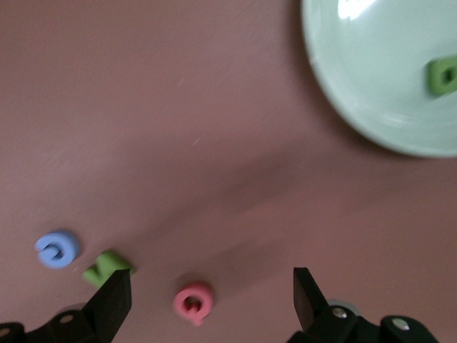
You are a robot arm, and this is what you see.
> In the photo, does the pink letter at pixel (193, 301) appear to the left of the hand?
yes
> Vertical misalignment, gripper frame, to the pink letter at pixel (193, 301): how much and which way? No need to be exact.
65 millimeters down
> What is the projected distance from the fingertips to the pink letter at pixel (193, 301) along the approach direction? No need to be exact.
76 millimeters
